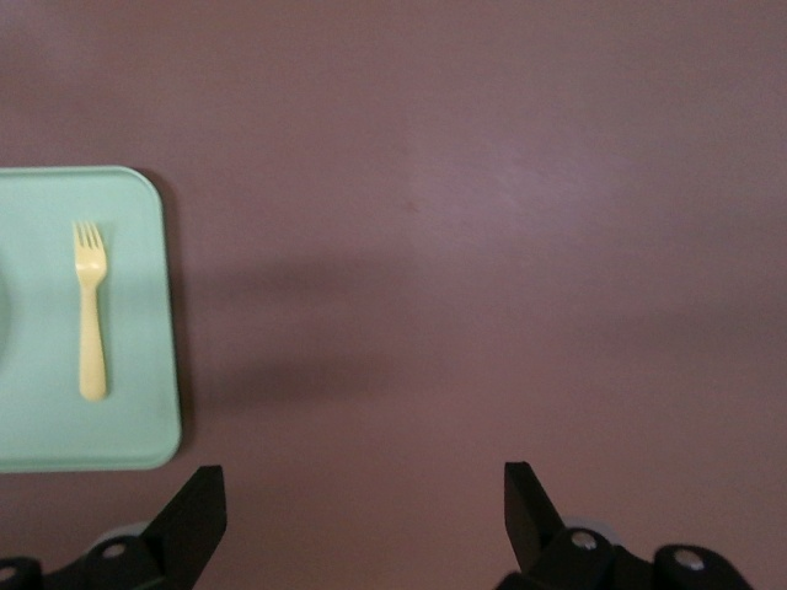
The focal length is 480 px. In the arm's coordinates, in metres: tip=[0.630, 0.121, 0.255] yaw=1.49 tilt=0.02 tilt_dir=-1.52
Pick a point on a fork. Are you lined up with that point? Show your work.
Fork: at (89, 246)
Where the gripper would land: (387, 330)
Error right in the image ≈ -0.255 m
Error up in the image ≈ 0.078 m
Image right, in the arm's axes = (cos(yaw), sin(yaw)) = (cos(1.49), sin(1.49)) = (0.081, 0.997)
Image up, in the arm's axes = (-sin(yaw), cos(yaw)) = (-0.997, 0.081)
Move = error right * image right + error up * image up = -0.255 * (0.081, 0.997) + 0.078 * (-0.997, 0.081) = (-0.098, -0.248) m
New position = tip + move = (0.630, 0.121) + (-0.098, -0.248) = (0.532, -0.127) m
Length of the move = sqrt((-0.098)^2 + (-0.248)^2) = 0.267 m
Lined up (within 0.02 m)? 0.267 >= 0.02, so no
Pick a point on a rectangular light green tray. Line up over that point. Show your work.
Rectangular light green tray: at (53, 430)
Where the gripper would land: (387, 330)
Error right in the image ≈ -0.305 m
Error up in the image ≈ -0.088 m
Image right, in the arm's axes = (cos(yaw), sin(yaw)) = (cos(1.49), sin(1.49)) = (0.081, 0.997)
Image up, in the arm's axes = (-sin(yaw), cos(yaw)) = (-0.997, 0.081)
Move = error right * image right + error up * image up = -0.305 * (0.081, 0.997) + (-0.088) * (-0.997, 0.081) = (0.063, -0.311) m
New position = tip + move = (0.630, 0.121) + (0.063, -0.311) = (0.693, -0.190) m
Length of the move = sqrt(0.063^2 + (-0.311)^2) = 0.317 m
Lined up to begin with (within 0.02 m)? 0.317 >= 0.02, so no
